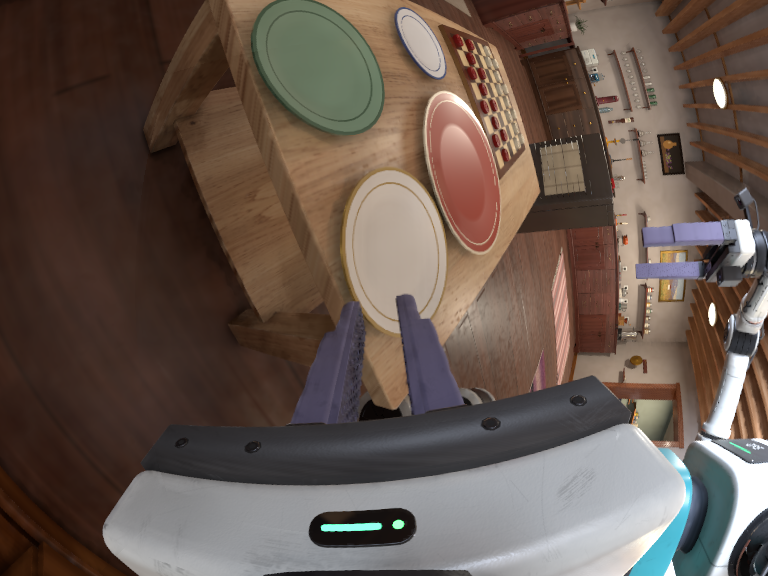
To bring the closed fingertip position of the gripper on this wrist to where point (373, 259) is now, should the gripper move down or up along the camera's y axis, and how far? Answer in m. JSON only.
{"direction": "up", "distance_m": 0.046}

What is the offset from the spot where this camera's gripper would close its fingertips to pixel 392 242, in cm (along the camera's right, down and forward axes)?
(1.1, -6.7, 13.0)

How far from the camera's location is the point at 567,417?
61mm

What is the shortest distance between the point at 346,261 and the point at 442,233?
0.572ft

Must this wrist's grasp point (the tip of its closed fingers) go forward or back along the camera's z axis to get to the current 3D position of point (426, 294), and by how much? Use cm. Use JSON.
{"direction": "forward", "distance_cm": 16.9}

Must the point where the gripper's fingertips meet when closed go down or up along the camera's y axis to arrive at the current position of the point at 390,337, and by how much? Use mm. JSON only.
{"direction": "down", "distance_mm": 36}

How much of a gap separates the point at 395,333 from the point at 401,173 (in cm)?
17.3

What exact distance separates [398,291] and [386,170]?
130 mm

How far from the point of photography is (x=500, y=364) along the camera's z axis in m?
1.838

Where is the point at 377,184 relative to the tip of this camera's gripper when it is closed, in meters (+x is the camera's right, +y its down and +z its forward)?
(-0.004, -0.122, 0.100)

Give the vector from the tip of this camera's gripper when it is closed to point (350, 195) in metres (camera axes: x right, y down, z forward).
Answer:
(-0.028, -0.101, 0.068)

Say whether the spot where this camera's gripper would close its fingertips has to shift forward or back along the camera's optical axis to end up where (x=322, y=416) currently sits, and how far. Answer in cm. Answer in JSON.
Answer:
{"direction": "back", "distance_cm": 11.3}

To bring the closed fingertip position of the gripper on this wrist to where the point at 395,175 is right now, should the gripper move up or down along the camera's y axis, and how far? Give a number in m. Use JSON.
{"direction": "up", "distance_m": 0.139}

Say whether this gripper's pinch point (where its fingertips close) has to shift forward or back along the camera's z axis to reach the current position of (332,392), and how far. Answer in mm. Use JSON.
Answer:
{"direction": "back", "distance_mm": 100}

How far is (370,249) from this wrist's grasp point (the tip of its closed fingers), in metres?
0.118

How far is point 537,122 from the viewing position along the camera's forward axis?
349.6 cm

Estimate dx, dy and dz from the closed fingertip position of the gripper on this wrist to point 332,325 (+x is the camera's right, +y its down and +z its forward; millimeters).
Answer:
(-68, 33, 218)

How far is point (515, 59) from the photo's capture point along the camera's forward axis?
3.106 meters

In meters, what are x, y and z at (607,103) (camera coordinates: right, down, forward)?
(3.322, -2.743, 3.317)

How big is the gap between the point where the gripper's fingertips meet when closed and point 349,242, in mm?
94
